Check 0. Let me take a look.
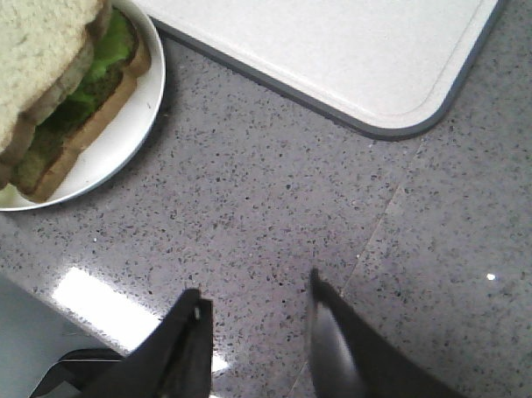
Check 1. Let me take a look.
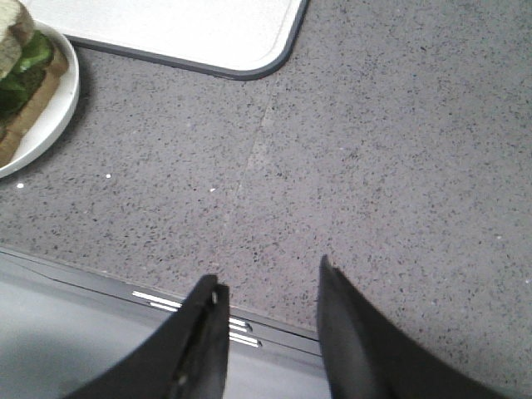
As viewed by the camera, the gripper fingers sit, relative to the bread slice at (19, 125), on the right.
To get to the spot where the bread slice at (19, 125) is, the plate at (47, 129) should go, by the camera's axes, 1.9 cm to the left, 0.2 cm up and 0.8 cm back.
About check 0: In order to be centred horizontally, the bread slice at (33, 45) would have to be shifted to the right.
